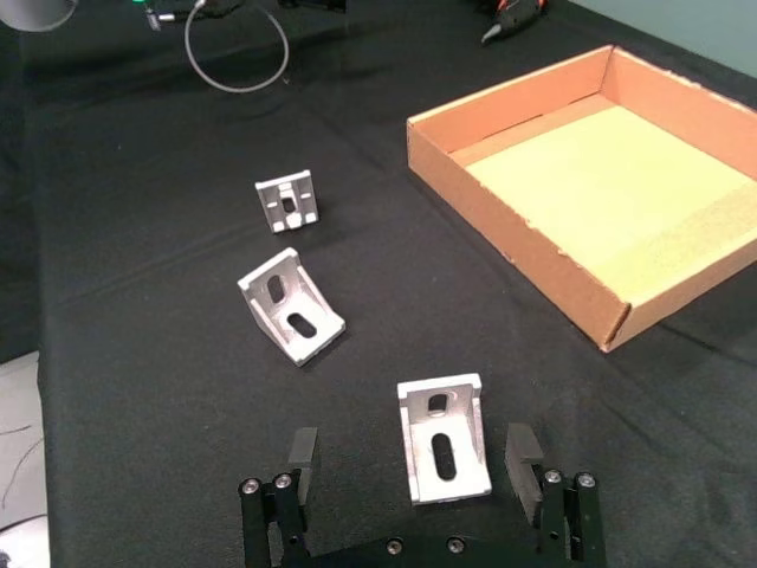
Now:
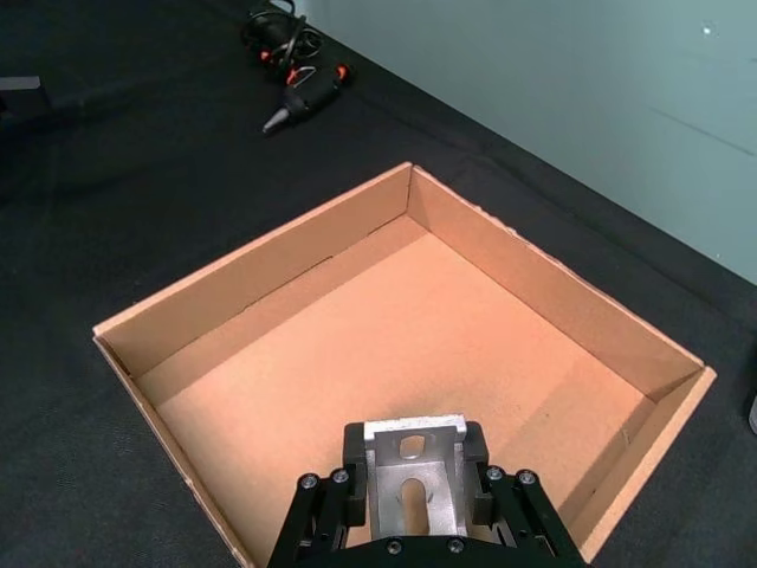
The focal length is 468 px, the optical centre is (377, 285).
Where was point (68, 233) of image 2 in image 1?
[355, 96]
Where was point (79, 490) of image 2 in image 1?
[395, 214]
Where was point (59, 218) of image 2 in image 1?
[347, 88]
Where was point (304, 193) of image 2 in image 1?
hidden
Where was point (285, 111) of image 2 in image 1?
[499, 26]
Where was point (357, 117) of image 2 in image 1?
[553, 35]
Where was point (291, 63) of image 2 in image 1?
out of view
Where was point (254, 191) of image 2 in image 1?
[479, 78]
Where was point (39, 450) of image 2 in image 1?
[367, 196]
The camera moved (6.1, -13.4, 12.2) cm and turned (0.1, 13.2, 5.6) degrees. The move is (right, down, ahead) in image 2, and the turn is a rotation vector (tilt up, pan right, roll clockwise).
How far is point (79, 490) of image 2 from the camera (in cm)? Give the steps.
Match in image 1: (395, 214)
Lens distortion: small
With the camera's turn undone = (395, 214) rotated by (-0.1, -13.2, -5.6) degrees = (279, 217)
Shift in y = 217 - 490 = -273 px
Pixels from centre = 217 - 285 = -68 px
Depth = (focal length * move down - pixels from centre * move ahead) / shift = (468 * (-13.4) - (-68) * 12.2) / (-273) = (-6271.2 - (-829.6)) / (-273) = -5441.6 / (-273) = 19.9 cm
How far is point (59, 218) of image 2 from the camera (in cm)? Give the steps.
Match in image 1: (347, 88)
Lens distortion: small
With the camera's turn undone = (347, 88) rotated by (-0.1, -13.2, -5.6) degrees = (215, 89)
Shift in x = 215 - 59 = 156 px
Pixels from centre = 215 - 377 = -162 px
Depth = (focal length * move right - pixels from centre * move ahead) / shift = (468 * 6.1 - (-162) * 12.2) / 156 = (2854.8 - (-1976.4)) / 156 = 4831.2 / 156 = 31.0 cm
